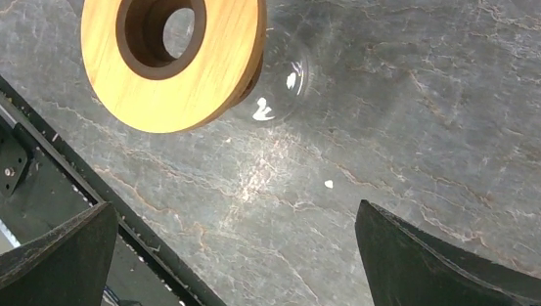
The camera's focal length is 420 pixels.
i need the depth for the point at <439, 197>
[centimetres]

~31.5 centimetres

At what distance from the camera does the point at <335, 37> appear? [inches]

~13.5 inches

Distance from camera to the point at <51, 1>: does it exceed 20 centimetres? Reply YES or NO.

YES

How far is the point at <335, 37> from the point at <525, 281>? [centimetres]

~28.4 centimetres

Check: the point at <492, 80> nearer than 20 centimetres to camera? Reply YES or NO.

NO

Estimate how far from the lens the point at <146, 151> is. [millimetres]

~418 millimetres

